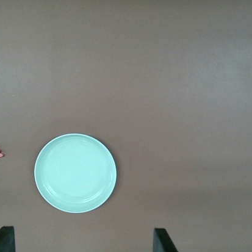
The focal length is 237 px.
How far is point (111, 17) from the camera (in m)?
0.533
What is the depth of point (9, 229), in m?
0.144
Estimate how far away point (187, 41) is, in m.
0.538
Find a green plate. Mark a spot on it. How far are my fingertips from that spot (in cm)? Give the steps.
Where the fingertips would meet: pixel (86, 233), depth ≈ 16.4 cm
Green plate: pixel (75, 173), depth ≈ 59.1 cm
Ahead = object depth - fingertip depth = 59.1 - 16.4 = 42.7 cm
Right of the fingertips ≈ -5.5 cm
Down from the fingertips ≈ 0.6 cm
Straight-line distance = √(ahead² + right² + down²) = √(42.7² + (-5.5)² + 0.6²) = 43.1 cm
